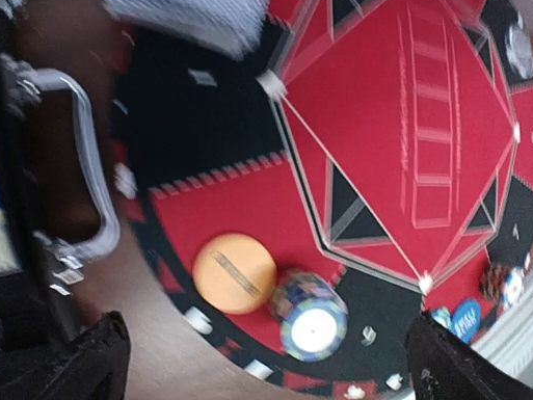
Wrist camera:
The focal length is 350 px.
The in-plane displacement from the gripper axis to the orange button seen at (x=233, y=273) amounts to 0.8 inches left and 2.4 inches down.
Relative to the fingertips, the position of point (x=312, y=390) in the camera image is lower.
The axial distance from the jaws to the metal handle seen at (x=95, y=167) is 3.8 inches.
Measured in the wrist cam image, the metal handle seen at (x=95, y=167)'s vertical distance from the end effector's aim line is 0.3 inches up.
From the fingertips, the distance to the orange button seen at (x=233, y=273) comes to 4.5 inches.
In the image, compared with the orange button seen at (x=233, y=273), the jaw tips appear lower.
